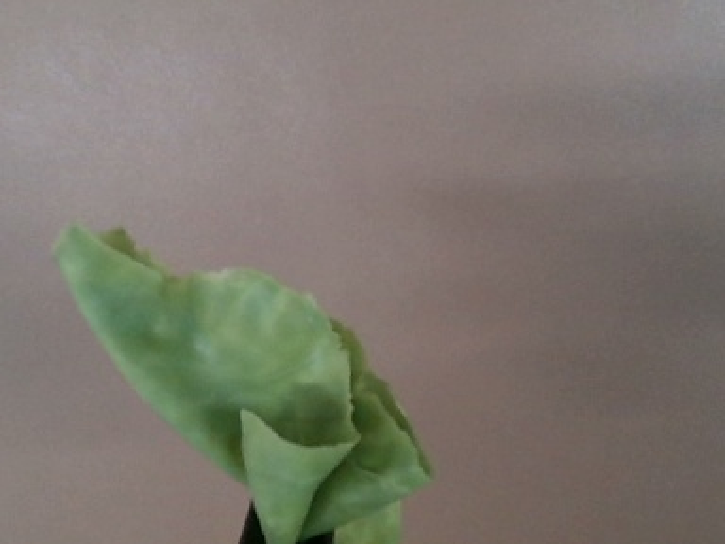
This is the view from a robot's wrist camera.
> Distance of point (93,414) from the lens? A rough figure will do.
419 millimeters
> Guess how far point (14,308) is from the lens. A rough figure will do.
405 millimeters
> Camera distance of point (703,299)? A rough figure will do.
398 millimeters
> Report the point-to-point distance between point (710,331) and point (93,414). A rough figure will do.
350 millimeters
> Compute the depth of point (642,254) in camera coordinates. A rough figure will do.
393 millimeters
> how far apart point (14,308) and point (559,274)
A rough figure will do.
303 millimeters
